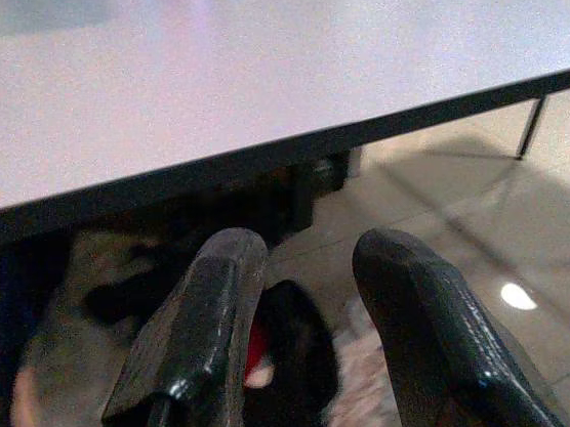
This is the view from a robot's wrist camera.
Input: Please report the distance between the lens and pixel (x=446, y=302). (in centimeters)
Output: 6.6
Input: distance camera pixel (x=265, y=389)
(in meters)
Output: 0.674
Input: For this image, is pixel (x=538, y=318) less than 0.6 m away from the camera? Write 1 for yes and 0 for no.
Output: 0
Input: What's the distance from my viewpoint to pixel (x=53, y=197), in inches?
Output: 8.2
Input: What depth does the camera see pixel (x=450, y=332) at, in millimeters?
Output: 63
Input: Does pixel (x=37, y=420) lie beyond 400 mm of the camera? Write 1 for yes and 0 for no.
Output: 1
